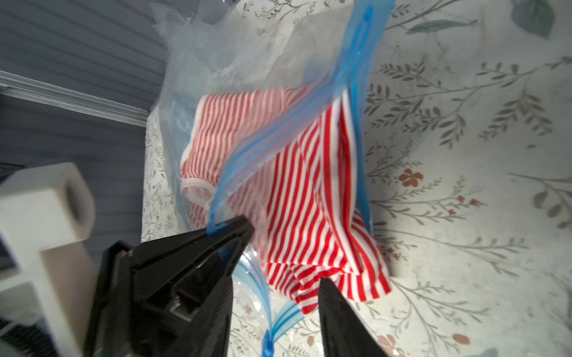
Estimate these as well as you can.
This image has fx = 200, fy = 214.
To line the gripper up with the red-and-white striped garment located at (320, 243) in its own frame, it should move 3 cm to the right and 3 cm down.
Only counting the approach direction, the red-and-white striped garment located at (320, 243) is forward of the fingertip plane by 6 cm.
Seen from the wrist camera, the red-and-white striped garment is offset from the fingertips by 3 cm to the right.
